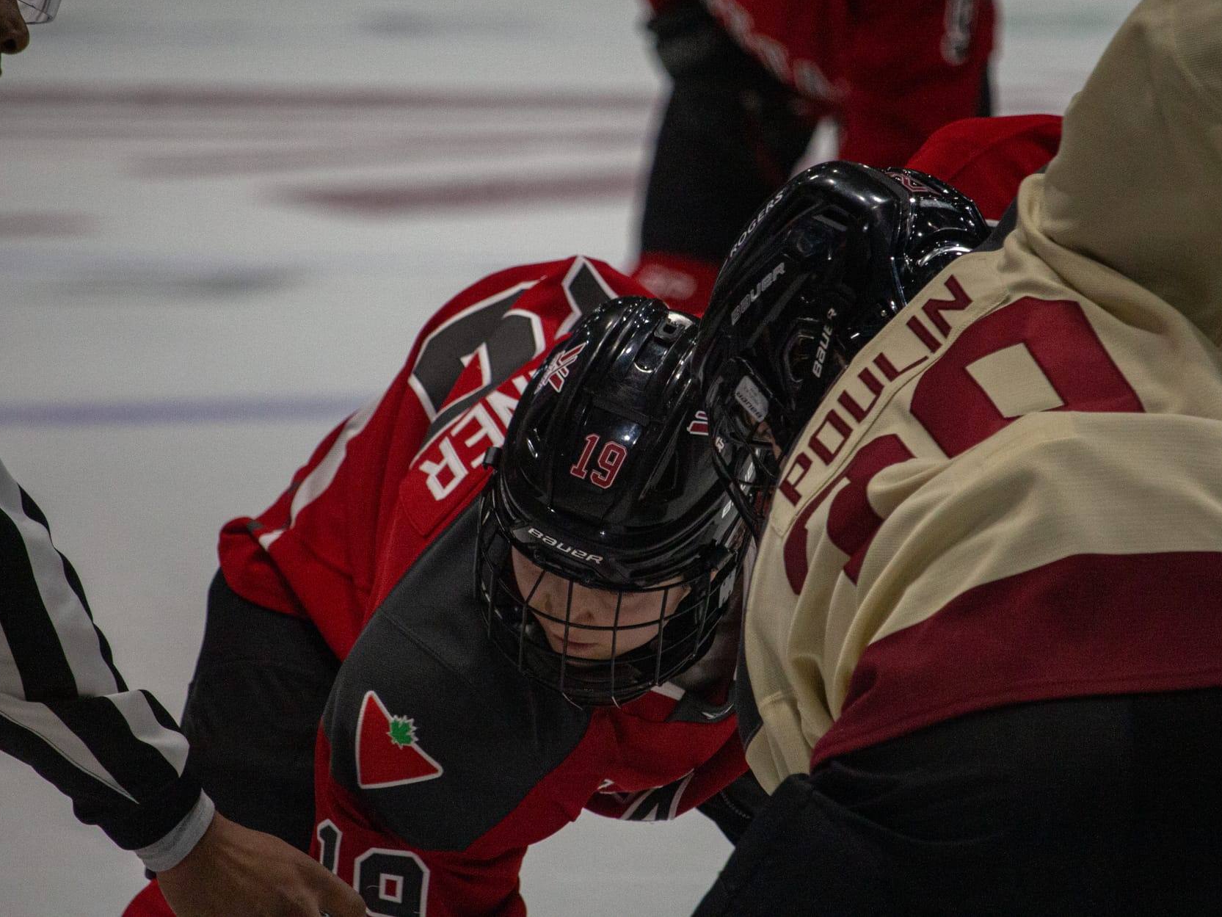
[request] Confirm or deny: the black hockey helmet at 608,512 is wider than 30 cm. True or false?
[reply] False.
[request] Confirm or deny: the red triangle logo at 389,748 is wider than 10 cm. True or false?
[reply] False.
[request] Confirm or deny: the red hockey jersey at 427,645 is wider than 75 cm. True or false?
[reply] False.
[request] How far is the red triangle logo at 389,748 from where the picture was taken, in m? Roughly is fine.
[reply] 2.01
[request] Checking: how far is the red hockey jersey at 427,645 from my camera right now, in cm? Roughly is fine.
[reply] 203
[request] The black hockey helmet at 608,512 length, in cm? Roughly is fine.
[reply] 34
